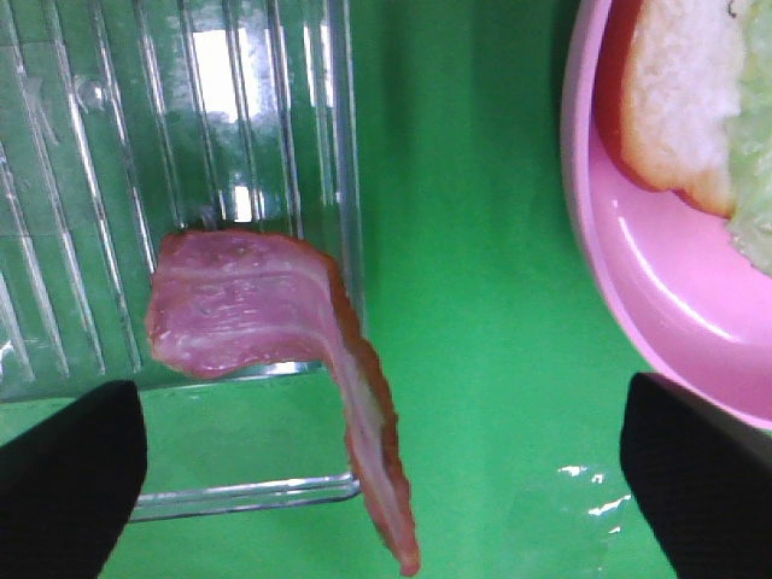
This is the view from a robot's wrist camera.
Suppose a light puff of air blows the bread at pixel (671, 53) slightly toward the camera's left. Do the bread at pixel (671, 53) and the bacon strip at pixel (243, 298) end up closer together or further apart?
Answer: closer together
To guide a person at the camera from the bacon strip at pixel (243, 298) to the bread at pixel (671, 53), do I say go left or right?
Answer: right
